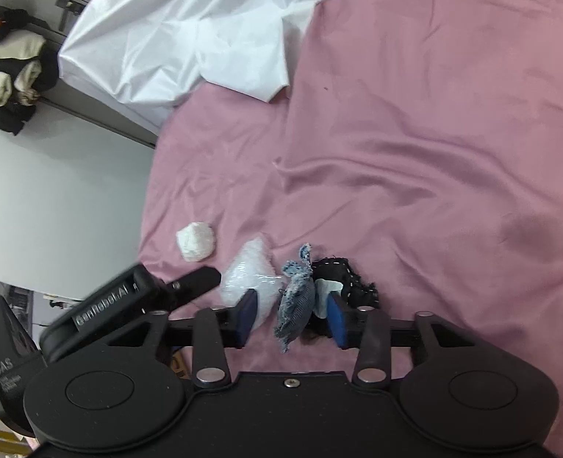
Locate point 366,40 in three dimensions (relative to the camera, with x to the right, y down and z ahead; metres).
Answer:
(0.081, -0.182, 0.211)

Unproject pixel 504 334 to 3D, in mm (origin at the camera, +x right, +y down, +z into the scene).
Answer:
(107, 51, 92)

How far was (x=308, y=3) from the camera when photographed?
0.885 ft

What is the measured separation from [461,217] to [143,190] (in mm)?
1548

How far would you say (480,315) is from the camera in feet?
0.350

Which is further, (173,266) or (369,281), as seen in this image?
(173,266)

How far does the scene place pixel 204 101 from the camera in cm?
40.2

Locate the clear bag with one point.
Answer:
[251,274]

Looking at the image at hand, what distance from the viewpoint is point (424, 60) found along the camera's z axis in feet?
0.549

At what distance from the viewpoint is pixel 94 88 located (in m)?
0.510

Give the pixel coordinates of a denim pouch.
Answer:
(297,303)

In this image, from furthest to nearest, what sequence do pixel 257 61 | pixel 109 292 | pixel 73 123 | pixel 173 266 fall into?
1. pixel 73 123
2. pixel 173 266
3. pixel 257 61
4. pixel 109 292

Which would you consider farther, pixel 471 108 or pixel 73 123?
pixel 73 123

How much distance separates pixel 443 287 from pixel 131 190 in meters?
1.524

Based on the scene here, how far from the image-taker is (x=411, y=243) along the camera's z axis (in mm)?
152

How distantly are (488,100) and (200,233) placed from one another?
0.298 m

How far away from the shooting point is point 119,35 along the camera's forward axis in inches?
17.49

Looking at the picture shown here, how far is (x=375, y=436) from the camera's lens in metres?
0.037

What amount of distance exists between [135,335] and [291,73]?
0.277 meters
